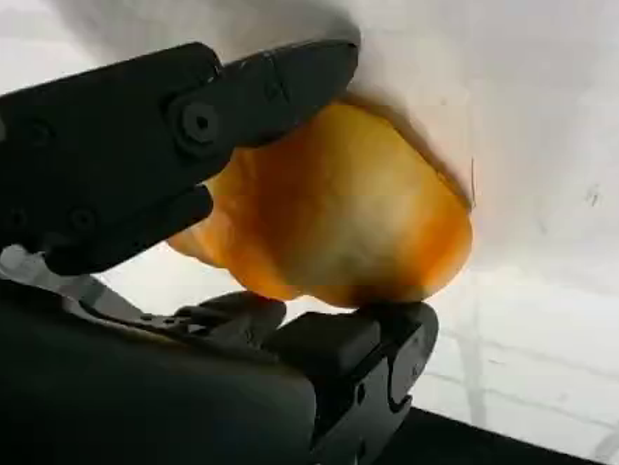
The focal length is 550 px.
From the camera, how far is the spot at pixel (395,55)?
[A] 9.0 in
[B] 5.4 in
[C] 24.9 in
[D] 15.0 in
B
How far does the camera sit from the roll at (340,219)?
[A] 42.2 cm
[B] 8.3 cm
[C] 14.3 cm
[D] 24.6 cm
C
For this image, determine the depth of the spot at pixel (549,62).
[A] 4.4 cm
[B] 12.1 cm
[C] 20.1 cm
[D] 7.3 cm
B
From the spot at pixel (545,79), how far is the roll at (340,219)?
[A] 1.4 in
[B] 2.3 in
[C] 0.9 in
B
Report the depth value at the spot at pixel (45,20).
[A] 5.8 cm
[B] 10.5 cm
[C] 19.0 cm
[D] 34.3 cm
C
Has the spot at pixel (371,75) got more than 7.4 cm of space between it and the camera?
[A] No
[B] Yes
B
